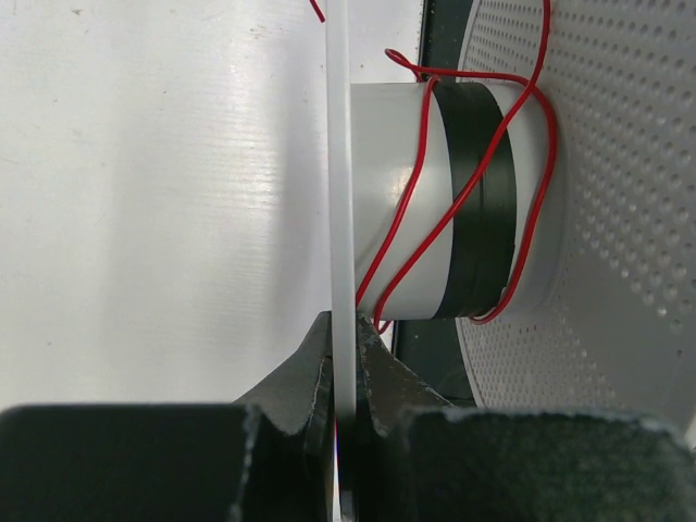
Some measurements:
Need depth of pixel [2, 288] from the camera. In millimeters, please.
around 309 millimeters
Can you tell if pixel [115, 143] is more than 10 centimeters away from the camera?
yes
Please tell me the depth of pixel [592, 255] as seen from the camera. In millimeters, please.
around 129 millimeters
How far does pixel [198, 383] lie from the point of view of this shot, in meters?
around 0.337 meters
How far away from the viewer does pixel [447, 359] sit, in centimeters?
around 37.3 centimeters
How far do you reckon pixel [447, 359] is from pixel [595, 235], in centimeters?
around 26.0 centimeters
